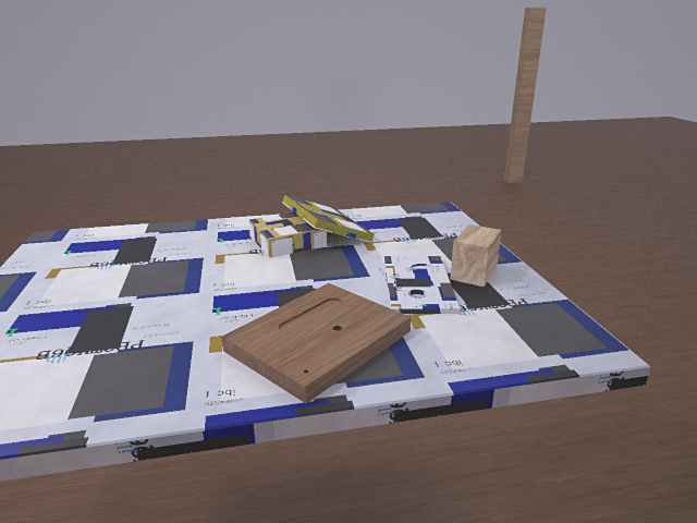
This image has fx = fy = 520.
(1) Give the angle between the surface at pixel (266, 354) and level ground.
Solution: 1°
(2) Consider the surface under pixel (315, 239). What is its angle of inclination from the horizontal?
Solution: 90°
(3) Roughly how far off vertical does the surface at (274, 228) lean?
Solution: 90°
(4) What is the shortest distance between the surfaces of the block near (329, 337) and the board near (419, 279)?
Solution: 0.8 in
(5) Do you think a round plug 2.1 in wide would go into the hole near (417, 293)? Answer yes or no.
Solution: no
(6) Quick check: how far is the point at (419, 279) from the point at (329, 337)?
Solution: 8.7 in
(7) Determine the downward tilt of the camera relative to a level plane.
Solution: 25°
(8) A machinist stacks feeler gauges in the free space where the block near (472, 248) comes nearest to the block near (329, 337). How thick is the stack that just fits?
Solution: 6.4 in
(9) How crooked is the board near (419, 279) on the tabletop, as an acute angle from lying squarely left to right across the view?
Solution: 90°
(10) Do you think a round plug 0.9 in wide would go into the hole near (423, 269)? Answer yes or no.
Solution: yes
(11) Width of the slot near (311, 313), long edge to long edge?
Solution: 1.0 in
